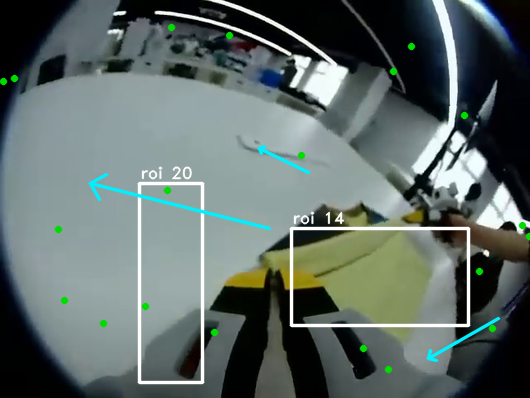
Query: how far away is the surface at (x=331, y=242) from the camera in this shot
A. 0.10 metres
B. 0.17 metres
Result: B.
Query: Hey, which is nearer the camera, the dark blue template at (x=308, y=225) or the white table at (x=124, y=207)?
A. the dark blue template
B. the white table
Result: B.
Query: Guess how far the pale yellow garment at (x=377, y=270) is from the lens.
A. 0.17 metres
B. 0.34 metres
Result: A.
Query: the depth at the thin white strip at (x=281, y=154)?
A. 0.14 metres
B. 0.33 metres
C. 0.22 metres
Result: B.
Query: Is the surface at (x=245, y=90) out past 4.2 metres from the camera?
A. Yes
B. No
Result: B.
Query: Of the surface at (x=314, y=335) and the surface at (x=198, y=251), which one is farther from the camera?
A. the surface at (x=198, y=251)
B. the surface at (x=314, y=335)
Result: A.
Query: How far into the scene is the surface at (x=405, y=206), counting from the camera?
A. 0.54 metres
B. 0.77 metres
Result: A.
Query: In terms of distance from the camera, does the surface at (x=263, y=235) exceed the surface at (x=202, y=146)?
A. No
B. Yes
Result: A.
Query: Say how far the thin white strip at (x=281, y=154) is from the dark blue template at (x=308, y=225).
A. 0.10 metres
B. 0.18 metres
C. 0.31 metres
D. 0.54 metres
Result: B.
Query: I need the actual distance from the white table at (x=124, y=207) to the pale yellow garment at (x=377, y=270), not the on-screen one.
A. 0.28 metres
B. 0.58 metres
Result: A.
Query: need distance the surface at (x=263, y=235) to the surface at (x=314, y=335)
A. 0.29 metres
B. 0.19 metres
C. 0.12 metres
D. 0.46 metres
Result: C.
